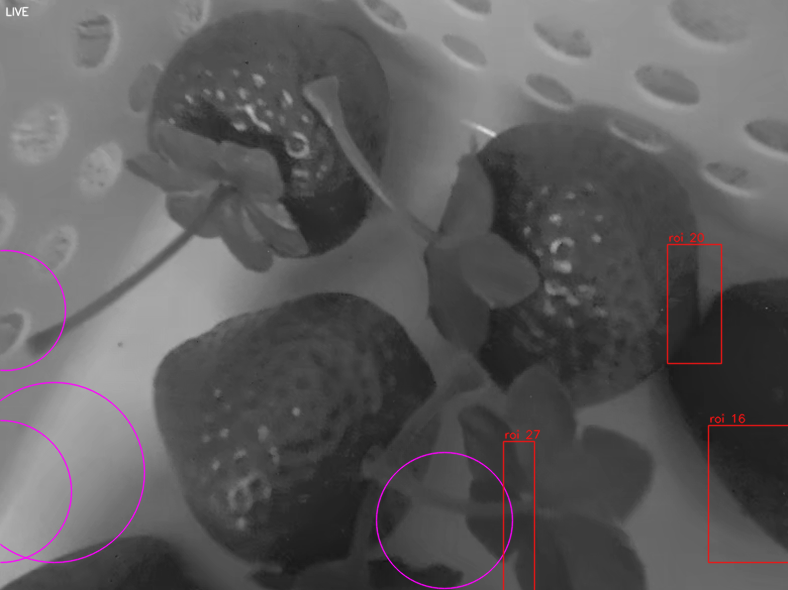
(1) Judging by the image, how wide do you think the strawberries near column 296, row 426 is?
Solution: 3.6cm
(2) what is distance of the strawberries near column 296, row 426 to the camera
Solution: 8.7cm
